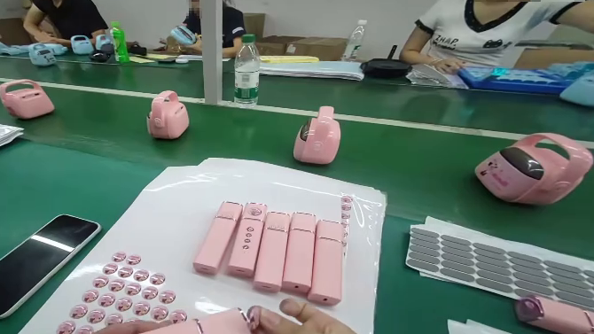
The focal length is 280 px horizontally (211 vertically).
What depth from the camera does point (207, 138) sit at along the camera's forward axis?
26.21 inches

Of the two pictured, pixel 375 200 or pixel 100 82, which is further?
pixel 100 82

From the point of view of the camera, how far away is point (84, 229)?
30.7cm

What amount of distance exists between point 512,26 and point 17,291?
1.739m

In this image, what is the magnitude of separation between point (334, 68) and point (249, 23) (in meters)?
2.271

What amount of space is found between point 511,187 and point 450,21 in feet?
3.949

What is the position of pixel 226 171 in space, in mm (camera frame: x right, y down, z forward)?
(-120, 8, 457)

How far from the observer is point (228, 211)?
1.158ft

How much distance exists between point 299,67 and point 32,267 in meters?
1.214

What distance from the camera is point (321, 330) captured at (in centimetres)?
20.5

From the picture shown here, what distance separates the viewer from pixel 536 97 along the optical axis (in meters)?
1.110

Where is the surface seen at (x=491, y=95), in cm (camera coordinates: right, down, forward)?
(58.3, -29.7, 111.8)

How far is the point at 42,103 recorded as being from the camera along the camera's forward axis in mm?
578

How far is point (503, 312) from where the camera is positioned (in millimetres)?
350

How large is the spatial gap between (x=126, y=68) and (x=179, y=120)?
1032 mm

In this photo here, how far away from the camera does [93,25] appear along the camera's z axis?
1.371 metres

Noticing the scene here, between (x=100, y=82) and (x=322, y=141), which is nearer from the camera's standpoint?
(x=322, y=141)

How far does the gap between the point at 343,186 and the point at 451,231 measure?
5.99 inches

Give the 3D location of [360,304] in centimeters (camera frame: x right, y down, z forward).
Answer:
(6.3, 19.2, 31.3)

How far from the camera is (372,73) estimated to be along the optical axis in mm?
1151
